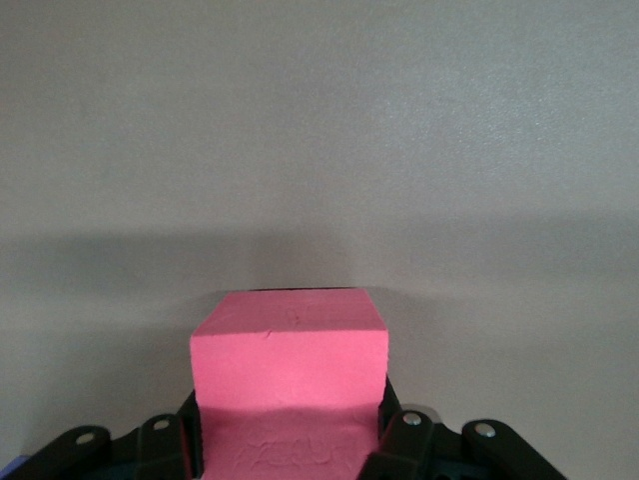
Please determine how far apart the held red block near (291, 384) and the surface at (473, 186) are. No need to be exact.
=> 12 centimeters
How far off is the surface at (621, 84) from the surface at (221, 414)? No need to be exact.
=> 21 centimeters
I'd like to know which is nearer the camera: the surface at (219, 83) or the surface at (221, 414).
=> The surface at (221, 414)
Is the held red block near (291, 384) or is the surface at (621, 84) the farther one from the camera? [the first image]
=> The surface at (621, 84)
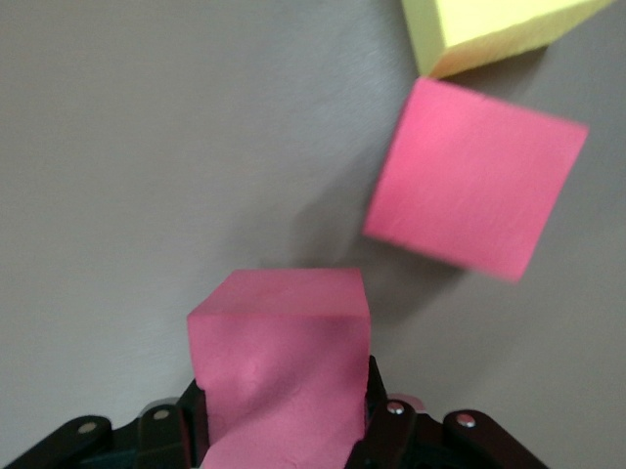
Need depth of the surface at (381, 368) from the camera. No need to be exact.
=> 22 centimeters
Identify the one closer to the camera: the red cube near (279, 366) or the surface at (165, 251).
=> The red cube near (279, 366)
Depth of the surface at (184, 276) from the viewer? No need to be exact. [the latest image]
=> 22 centimeters
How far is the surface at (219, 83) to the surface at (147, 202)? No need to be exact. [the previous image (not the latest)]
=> 6 centimeters
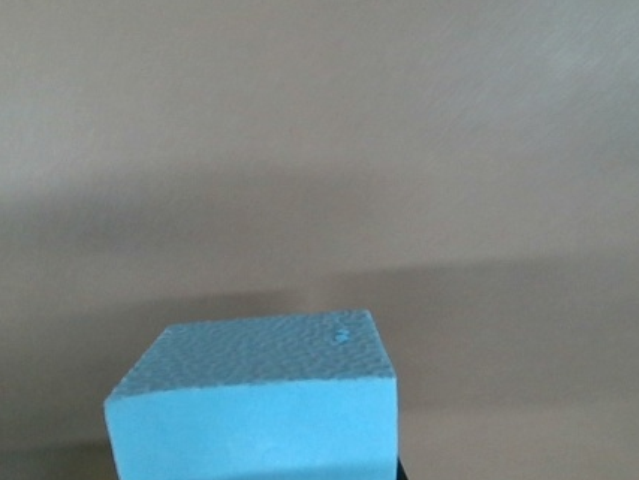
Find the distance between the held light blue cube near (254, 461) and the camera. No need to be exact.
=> 12 centimeters
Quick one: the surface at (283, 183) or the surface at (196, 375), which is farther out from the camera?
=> The surface at (283, 183)
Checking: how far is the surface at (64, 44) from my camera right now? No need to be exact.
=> 23 centimeters
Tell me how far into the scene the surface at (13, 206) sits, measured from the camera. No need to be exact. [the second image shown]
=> 23 centimeters
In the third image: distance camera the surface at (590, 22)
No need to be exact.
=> 22 centimeters
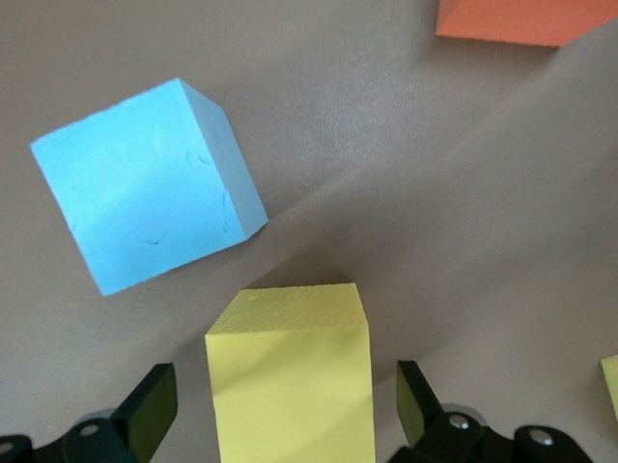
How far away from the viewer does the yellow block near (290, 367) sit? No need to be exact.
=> 14 centimeters
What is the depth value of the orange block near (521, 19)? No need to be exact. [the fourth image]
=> 14 centimeters
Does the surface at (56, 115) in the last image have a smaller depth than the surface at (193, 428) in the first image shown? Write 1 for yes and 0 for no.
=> 0
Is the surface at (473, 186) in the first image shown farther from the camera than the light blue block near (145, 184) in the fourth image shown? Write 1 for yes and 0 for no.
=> 1
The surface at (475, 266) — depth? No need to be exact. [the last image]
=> 19 centimeters
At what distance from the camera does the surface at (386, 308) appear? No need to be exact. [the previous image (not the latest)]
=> 24 centimeters
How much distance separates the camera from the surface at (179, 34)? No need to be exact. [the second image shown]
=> 20 centimeters
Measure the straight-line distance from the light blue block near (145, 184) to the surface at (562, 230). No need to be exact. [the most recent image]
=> 19 centimeters
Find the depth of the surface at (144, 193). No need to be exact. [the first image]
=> 18 centimeters
